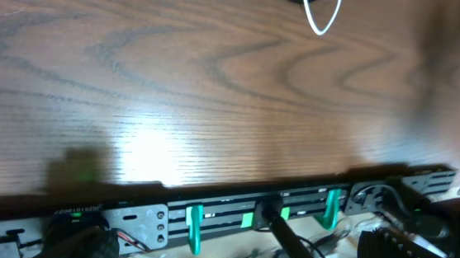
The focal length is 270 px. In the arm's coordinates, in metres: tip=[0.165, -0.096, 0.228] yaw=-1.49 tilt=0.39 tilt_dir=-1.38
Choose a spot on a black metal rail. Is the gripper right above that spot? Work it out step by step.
Black metal rail: at (221, 215)
Spot straight below the gripper: (156, 96)
Gap right in the picture ≈ 0.067 m
Gap up in the picture ≈ -0.170 m
Picture right, in the arm's axes = (cos(yaw), sin(yaw)) = (cos(-1.49), sin(-1.49)) = (0.081, -0.997)
Picture up, in the arm's axes = (-sin(yaw), cos(yaw)) = (0.997, 0.081)
Move = gap right × picture right + gap up × picture up = 0.067 × (0.081, -0.997) + (-0.170) × (0.997, 0.081) = (-0.164, -0.081) m
New position = tip + move = (0.165, -0.096) + (-0.164, -0.081) = (0.001, -0.177) m
Length of the move = √((-0.164)² + (-0.081)²) = 0.183 m
Lined up (within 0.02 m)? 0.183 ≥ 0.02, so no
